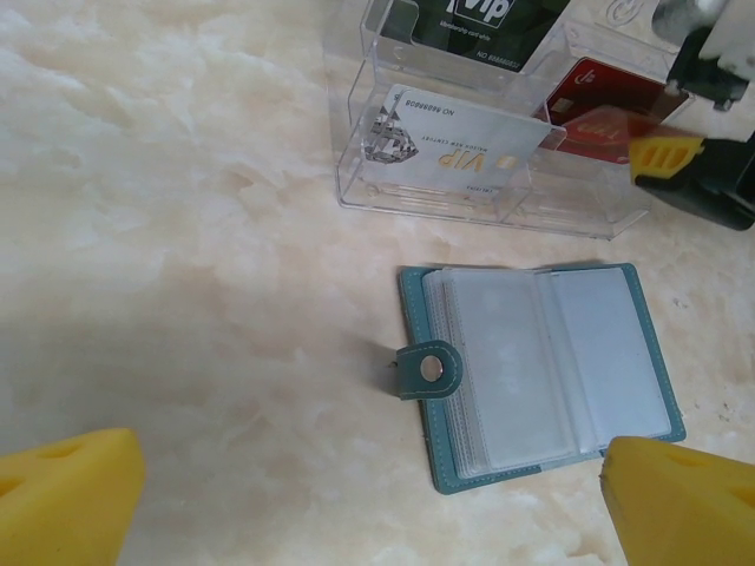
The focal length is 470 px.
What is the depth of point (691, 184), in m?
0.20
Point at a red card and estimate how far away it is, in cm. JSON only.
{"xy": [602, 100], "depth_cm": 24.9}
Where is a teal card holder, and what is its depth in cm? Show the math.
Pixel: (543, 367)
Endpoints: (509, 269), (555, 467)
Size in pixels = √((555 − 509)² + (467 − 269)²) = 203 px
True size ≈ 10.0 cm
Depth = focal length × true size ÷ size in pixels = 470 × 10.0 ÷ 203 = 23.2 cm
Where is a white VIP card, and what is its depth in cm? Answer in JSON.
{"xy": [454, 147], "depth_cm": 22.2}
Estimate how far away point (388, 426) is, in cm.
20.0
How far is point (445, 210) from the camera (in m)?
0.26
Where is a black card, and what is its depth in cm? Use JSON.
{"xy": [483, 24], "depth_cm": 21.8}
